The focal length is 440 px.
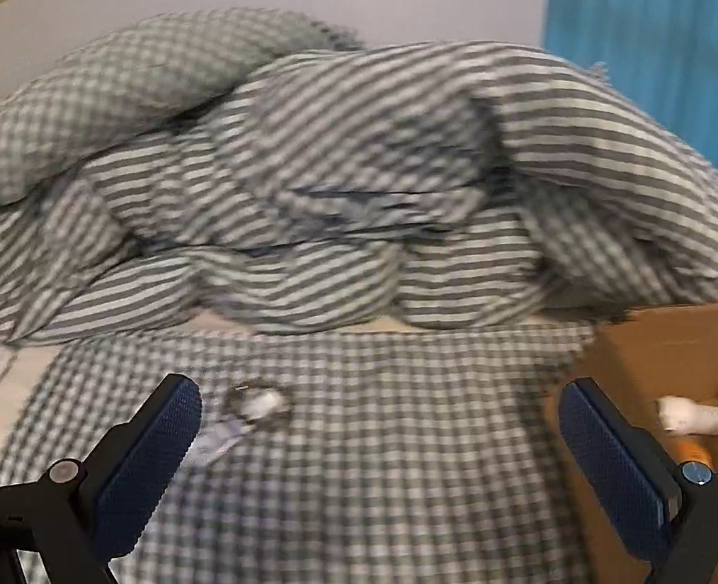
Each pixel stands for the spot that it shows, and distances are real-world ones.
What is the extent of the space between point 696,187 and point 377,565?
45.4 centimetres

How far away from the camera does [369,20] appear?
1084mm

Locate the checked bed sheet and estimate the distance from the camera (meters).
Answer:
[395,444], 0.412 meters

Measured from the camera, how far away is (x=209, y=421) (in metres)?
0.430

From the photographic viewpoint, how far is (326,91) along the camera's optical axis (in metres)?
0.407

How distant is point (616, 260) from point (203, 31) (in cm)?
54.1

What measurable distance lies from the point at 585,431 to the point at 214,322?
1.767 feet

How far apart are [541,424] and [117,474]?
435 millimetres

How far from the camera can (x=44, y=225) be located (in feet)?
1.444

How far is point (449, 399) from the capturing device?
1.494ft

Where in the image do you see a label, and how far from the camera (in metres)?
(246,414), 0.427 metres

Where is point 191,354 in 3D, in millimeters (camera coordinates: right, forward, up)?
(-204, 503, -78)

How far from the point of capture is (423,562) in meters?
0.310

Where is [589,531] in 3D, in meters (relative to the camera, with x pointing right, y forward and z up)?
(0.179, 0.276, -0.196)

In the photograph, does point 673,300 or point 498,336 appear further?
point 498,336

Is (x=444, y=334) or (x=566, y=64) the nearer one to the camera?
(x=566, y=64)

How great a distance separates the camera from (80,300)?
1.593ft

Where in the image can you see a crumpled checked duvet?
(325, 181)

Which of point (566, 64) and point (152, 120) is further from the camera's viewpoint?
point (152, 120)

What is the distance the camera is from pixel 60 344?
494mm
